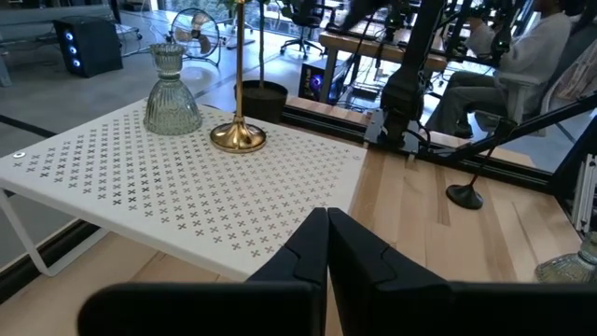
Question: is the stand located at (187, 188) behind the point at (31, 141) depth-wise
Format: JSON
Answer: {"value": false}

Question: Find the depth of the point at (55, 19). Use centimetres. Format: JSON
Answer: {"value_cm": 316.3}

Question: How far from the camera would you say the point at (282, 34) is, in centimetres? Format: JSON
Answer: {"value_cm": 494.6}

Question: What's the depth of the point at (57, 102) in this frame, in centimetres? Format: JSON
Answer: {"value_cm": 260.8}

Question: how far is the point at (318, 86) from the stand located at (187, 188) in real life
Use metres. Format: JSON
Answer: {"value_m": 2.549}

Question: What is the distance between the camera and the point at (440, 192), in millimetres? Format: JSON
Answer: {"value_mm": 617}

